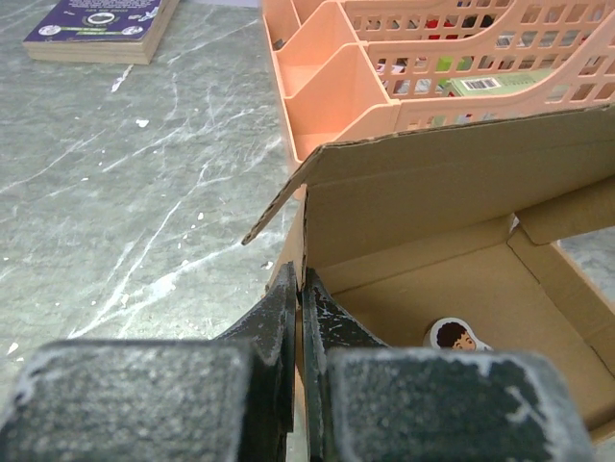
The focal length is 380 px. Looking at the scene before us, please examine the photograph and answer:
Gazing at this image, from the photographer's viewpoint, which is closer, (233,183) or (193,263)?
(193,263)

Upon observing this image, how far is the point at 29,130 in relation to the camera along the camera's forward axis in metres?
0.347

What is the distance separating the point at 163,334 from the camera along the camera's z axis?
238 millimetres

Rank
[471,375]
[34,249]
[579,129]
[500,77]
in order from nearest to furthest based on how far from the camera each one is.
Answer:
[471,375]
[579,129]
[34,249]
[500,77]

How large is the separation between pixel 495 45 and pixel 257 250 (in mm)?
265

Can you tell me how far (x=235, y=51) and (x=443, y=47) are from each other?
25.0 cm

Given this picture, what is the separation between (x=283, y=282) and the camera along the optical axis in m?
0.125

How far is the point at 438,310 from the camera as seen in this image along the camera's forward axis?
250 millimetres

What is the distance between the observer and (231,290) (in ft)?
0.851

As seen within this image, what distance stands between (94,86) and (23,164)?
12.3cm

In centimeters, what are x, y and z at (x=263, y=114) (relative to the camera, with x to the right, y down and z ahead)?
(-4.3, -12.0, 38.0)

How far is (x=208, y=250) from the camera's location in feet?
0.911

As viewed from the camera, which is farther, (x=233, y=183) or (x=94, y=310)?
(x=233, y=183)

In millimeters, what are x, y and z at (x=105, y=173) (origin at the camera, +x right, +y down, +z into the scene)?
(-171, -51, 318)

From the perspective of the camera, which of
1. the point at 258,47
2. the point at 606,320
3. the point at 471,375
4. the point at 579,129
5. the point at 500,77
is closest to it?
the point at 471,375

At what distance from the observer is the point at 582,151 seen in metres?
0.161

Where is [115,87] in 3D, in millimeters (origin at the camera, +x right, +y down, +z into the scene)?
(-202, -155, 395)

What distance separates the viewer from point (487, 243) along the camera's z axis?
0.277m

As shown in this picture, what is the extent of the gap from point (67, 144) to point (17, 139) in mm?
47

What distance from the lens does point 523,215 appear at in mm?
256

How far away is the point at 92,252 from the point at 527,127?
0.276 meters

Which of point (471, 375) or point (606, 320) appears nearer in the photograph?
point (471, 375)

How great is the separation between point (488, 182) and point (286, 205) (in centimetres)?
17.0
